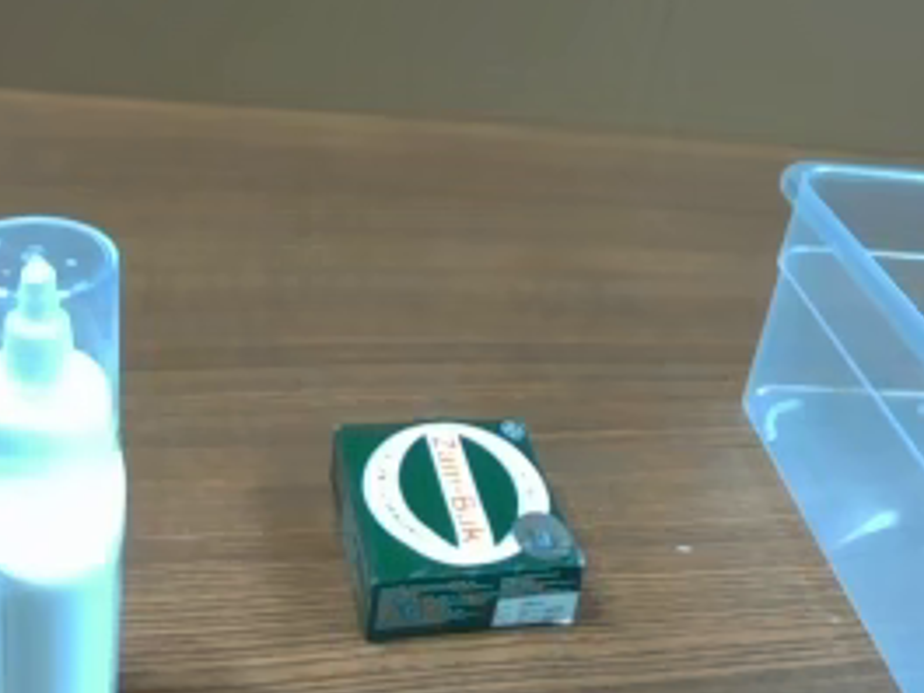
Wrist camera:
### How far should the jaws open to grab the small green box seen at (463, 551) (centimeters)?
6.4

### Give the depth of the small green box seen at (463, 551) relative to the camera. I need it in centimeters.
31.8

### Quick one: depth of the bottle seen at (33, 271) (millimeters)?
204

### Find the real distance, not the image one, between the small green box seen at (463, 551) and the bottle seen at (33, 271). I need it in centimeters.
15.8

